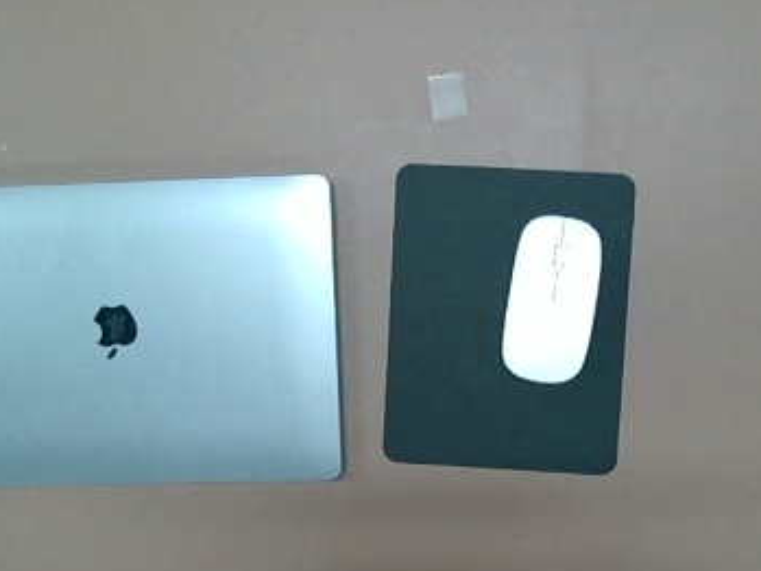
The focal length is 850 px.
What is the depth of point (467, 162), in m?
0.58
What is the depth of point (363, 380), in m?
0.60
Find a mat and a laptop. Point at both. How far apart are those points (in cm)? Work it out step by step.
Mat: pixel (454, 347), depth ~ 59.1 cm
Laptop: pixel (121, 330), depth ~ 59.0 cm
Difference in the image plane ~ 23.4 cm
Depth difference = 59.1 - 59.0 = 0.1 cm
Distance = sqrt(difference in the image plane**2 + depth difference**2) = sqrt(23.4**2 + 0.1**2) = 23.4 cm
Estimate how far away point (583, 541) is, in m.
0.60
